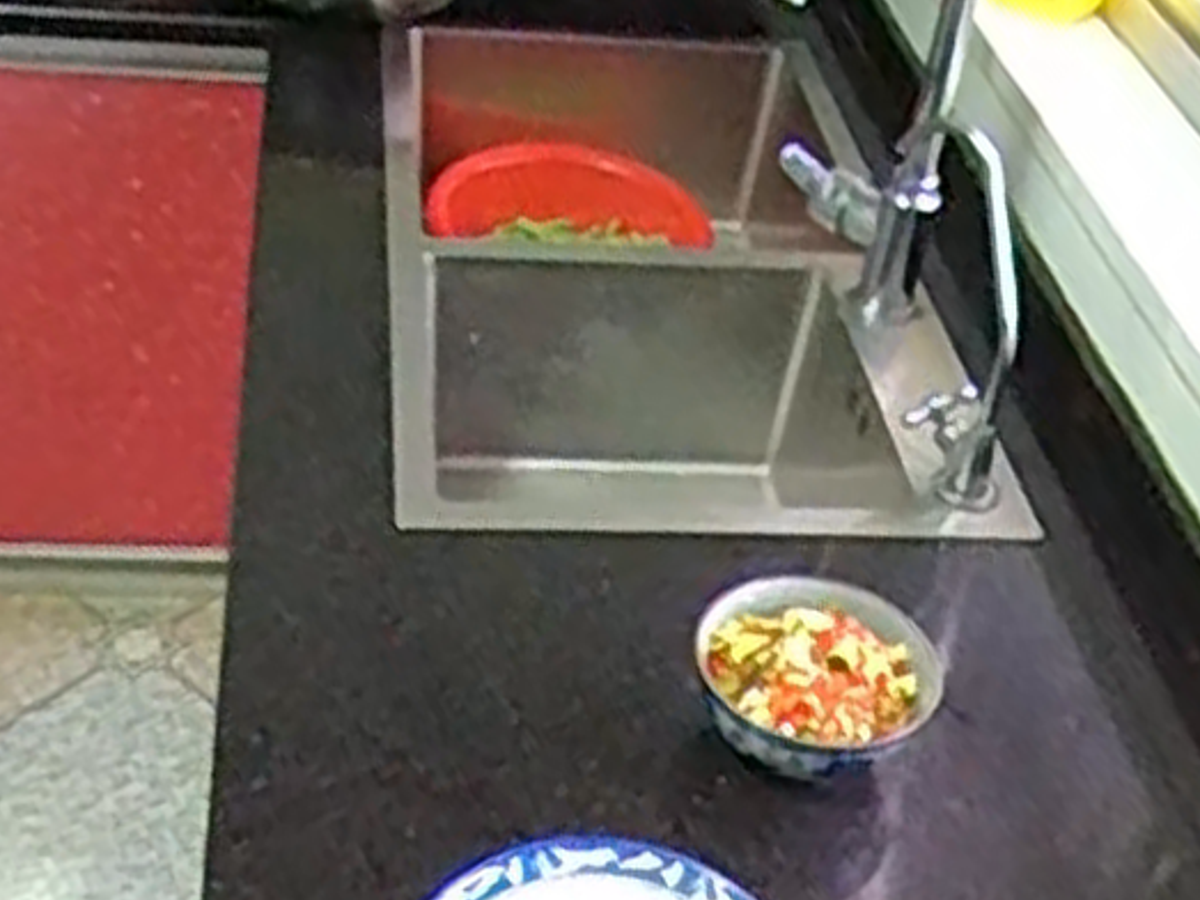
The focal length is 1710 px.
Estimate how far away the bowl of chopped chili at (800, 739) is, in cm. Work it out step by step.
Edges: (696, 671), (945, 671)
True size: about 13.0 cm
Size in the image = 945 - 696 = 249 px
Depth = focal length * true size / size in the image = 1710 * 13.0 / 249 = 89.3 cm
